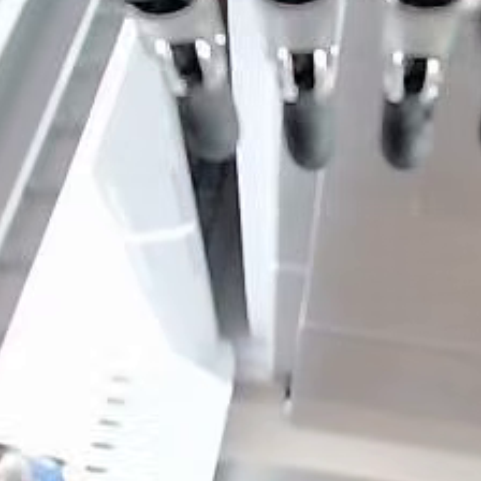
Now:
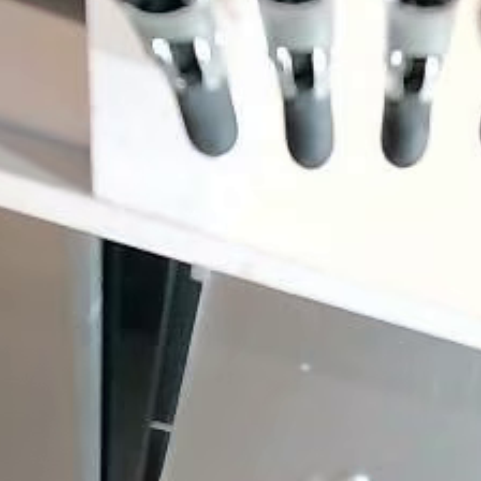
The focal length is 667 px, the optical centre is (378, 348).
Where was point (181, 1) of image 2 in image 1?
on the gripper
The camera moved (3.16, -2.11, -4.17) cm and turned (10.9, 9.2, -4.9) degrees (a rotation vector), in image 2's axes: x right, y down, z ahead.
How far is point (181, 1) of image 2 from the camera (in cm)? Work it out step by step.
Same point in image 1: it moves with the camera, so can't triangulate
Estimated depth ~ 10.7 cm
